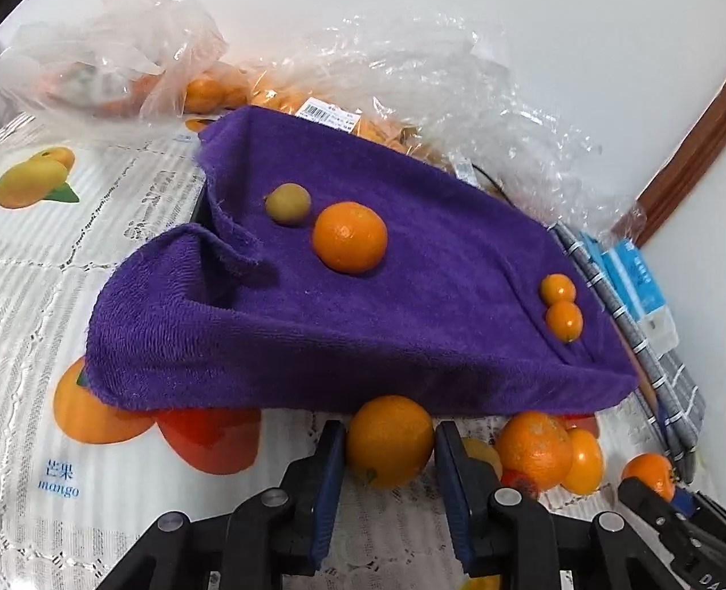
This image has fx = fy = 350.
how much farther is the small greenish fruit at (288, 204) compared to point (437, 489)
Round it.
0.06 m
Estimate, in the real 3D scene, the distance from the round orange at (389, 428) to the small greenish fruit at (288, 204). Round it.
0.13 m
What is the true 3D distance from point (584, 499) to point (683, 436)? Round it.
0.20 m
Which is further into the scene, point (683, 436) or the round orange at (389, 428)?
Point (683, 436)
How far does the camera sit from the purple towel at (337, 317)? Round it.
0.16 m
